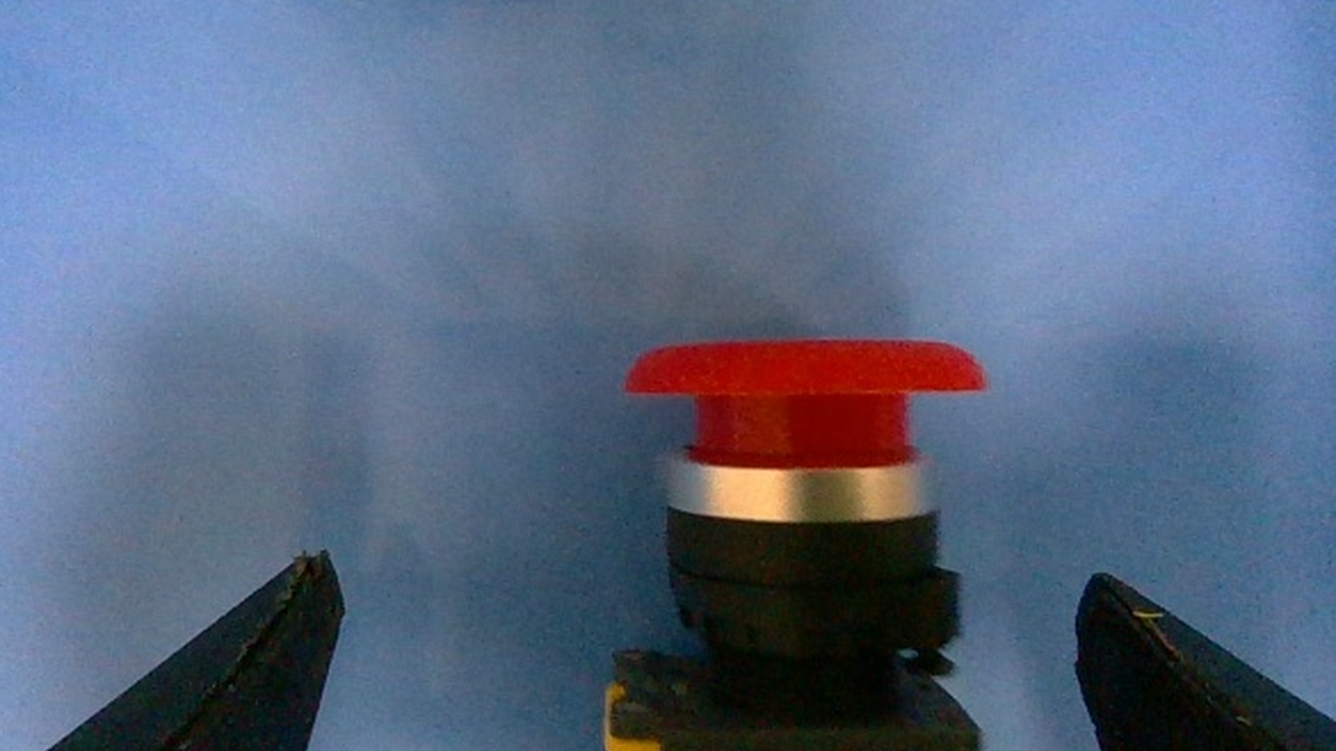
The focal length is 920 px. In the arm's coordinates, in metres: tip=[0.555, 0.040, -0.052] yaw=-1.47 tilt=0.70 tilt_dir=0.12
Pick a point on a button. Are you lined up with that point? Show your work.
Button: pixel (807, 501)
Going straight down, the gripper lands at: (691, 565)
Offset right in the picture ~ 0.011 m
Offset up in the picture ~ 0.007 m
Picture right, in the arm's axes = (cos(yaw), sin(yaw)) = (cos(-1.47), sin(-1.47)) = (0.101, -0.995)
Picture up, in the arm's axes = (-sin(yaw), cos(yaw)) = (0.995, 0.101)
Move = offset right * picture right + offset up * picture up = 0.011 * (0.101, -0.995) + 0.007 * (0.995, 0.101) = (0.008, -0.010) m
Goal = tip + move = (0.555, 0.040) + (0.008, -0.010) = (0.563, 0.030) m
Distance to move = sqrt(0.008**2 + (-0.010)**2) = 0.013 m
Lined up (within 0.02 m)? 0.013 < 0.02, so yes
